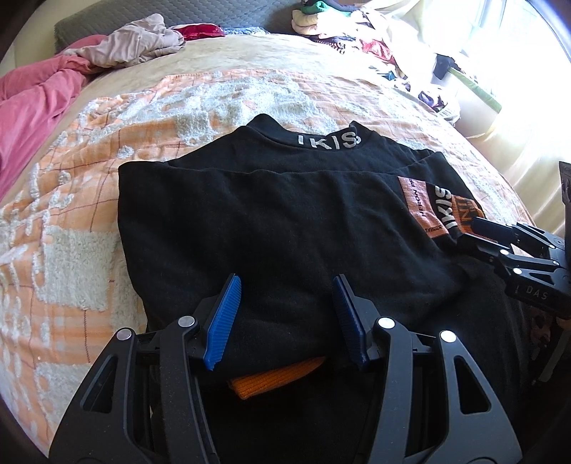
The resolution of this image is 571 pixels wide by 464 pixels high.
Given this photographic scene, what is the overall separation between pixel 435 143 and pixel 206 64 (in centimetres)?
58.9

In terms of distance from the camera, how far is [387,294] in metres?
0.119

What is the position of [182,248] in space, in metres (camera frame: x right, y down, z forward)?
(-0.060, 0.012, 0.119)

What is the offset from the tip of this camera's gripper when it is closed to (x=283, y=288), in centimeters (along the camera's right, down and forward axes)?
(0.0, -0.2, -1.7)

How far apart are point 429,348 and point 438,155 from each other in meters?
0.300

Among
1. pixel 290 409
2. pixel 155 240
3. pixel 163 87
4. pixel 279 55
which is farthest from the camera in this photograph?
pixel 279 55

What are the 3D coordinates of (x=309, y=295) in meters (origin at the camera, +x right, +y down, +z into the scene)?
(0.013, 0.036, 0.112)

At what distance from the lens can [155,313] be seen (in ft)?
0.314

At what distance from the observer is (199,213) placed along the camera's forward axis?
5.21 inches

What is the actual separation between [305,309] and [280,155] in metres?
0.138

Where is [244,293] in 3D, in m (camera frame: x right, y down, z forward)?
(-0.022, 0.035, 0.112)

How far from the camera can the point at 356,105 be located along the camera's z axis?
1.159ft

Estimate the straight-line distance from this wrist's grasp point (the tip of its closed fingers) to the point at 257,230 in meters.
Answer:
0.037

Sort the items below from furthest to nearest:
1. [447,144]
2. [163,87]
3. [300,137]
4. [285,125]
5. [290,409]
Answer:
[447,144] → [163,87] → [285,125] → [300,137] → [290,409]

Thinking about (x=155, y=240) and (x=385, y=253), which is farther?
(x=385, y=253)

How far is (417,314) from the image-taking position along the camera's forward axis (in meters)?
0.111

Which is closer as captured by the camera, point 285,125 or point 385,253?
point 385,253

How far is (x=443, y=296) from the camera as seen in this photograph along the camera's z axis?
4.66 inches

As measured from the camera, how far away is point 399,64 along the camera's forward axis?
1.172 meters

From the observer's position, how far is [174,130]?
0.705ft

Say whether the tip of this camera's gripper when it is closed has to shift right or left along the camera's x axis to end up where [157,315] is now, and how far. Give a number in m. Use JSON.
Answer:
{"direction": "left", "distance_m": 0.067}

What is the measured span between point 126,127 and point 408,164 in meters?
0.345

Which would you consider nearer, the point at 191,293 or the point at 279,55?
the point at 191,293

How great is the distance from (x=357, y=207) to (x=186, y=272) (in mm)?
127

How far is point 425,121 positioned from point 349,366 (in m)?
0.543

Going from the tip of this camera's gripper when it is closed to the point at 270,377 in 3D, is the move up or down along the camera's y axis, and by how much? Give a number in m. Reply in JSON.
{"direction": "down", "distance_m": 0.033}

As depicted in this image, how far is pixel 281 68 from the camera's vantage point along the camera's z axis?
18.29 inches
